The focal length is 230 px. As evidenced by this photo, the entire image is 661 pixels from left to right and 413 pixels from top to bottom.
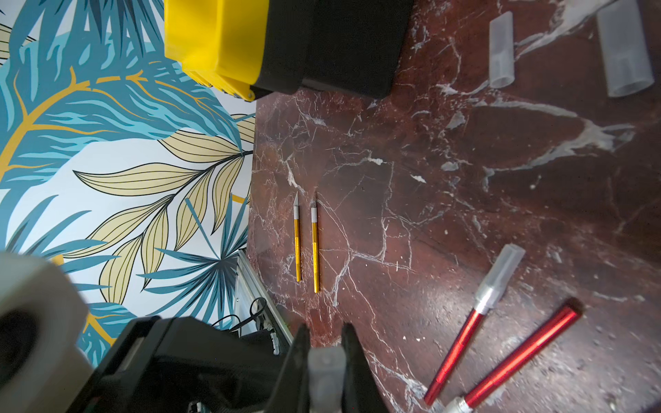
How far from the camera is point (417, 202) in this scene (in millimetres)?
203

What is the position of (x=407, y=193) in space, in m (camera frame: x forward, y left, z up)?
(0.211, -0.076, 0.008)

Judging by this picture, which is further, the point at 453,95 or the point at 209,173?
the point at 209,173

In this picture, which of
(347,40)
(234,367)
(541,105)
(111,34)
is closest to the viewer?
(234,367)

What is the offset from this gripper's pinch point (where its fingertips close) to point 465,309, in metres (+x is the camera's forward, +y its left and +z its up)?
(0.077, -0.104, -0.023)

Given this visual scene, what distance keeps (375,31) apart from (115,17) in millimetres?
547

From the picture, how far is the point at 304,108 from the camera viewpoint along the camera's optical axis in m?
0.36

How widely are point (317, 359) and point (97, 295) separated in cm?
71.3

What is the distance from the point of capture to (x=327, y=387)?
6.8 centimetres

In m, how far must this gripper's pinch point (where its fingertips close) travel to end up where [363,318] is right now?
0.18

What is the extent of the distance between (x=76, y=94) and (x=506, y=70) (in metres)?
0.66

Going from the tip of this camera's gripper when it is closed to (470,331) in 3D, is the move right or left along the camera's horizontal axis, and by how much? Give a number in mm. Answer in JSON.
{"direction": "right", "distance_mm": 104}

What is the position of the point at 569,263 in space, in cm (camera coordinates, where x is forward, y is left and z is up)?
(12.7, -13.4, -3.1)

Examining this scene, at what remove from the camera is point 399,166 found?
21.8 cm

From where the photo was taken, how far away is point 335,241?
0.988 ft

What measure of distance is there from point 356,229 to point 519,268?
0.15 meters

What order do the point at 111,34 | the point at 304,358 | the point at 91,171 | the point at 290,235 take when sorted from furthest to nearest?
1. the point at 91,171
2. the point at 111,34
3. the point at 290,235
4. the point at 304,358

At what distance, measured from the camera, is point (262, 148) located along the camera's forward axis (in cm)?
52.2

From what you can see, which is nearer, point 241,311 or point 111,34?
point 111,34

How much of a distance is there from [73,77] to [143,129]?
124 mm

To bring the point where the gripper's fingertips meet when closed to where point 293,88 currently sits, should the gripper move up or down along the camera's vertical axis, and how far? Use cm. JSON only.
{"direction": "up", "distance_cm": 12.5}

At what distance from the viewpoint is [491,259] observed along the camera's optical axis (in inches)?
6.20

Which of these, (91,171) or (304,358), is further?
(91,171)

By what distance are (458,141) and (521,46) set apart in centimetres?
6.0

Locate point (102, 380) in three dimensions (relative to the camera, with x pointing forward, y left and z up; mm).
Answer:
(100, 96, -72)

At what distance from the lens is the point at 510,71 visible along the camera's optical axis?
5.54 inches

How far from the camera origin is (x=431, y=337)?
0.19 meters
